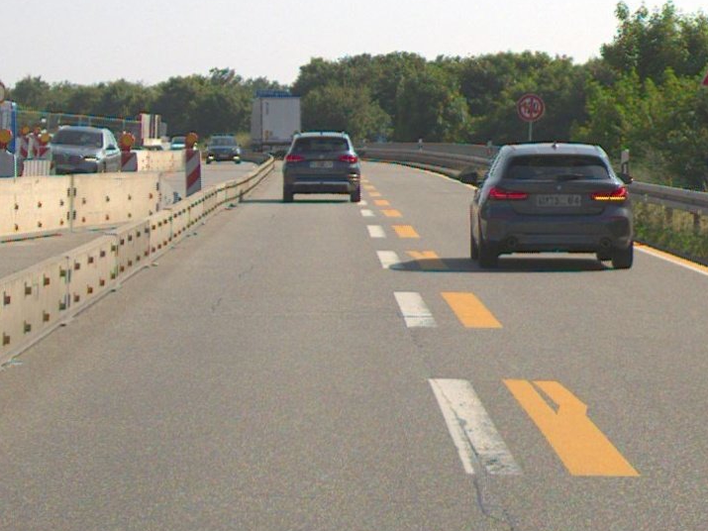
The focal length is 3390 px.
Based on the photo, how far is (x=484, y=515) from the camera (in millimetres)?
13347

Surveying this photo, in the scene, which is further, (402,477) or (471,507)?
(402,477)

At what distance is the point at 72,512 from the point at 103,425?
3900 mm

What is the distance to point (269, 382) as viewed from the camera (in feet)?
65.8

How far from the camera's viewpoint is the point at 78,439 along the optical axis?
643 inches

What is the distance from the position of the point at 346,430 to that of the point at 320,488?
2.92 m

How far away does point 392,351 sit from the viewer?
23.3 m

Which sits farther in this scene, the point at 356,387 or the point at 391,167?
the point at 391,167

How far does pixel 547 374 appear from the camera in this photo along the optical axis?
20850 millimetres

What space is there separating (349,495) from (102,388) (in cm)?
562

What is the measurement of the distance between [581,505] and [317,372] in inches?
288

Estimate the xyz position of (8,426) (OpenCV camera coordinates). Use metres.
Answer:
(-1.72, 0.80, 16.94)

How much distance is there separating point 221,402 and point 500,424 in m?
1.95

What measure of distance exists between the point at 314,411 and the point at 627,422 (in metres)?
1.67

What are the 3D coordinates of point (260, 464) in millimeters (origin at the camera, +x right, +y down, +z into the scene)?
(-413, 881, 15173)

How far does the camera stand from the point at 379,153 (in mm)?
76311

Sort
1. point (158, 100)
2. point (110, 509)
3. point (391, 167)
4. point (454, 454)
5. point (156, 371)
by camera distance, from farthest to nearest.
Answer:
1. point (391, 167)
2. point (158, 100)
3. point (156, 371)
4. point (454, 454)
5. point (110, 509)

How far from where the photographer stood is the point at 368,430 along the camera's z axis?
17.0 metres

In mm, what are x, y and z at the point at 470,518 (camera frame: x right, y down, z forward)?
(454, 974, 13194)

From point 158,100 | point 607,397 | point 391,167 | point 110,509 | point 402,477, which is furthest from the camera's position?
point 391,167

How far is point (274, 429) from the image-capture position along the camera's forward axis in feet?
55.6

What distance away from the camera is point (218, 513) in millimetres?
13227

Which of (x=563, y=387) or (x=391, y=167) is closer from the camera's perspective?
(x=563, y=387)
